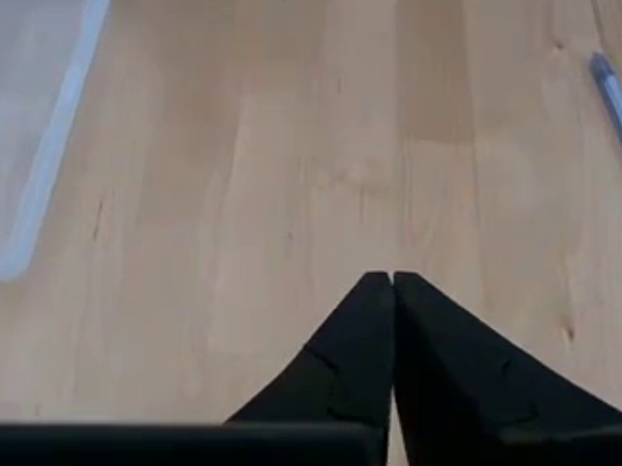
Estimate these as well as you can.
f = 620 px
Q1. how about point 137,353, is it farther than 20 cm from the camera
Reply YES or NO.
A1. YES

Q2. Let me check the distance from point 58,75 to point 605,252. Reply in plain English.
A2. 33.7 cm or so.

Q3. Let me know the depth of point 555,273. Reply in plain English.
A3. Close to 33.9 cm.

Q4. Camera-to-point 548,353 range? Reply in plain English.
A4. I'd estimate 32.0 cm.

Q5. Find the distance between point 148,217 and the camera. Reply in plain English.
A5. Depth: 33.8 cm.

Q6. Distance of point 260,0 from the lens? Reply in plain English.
A6. Approximately 41.1 cm.

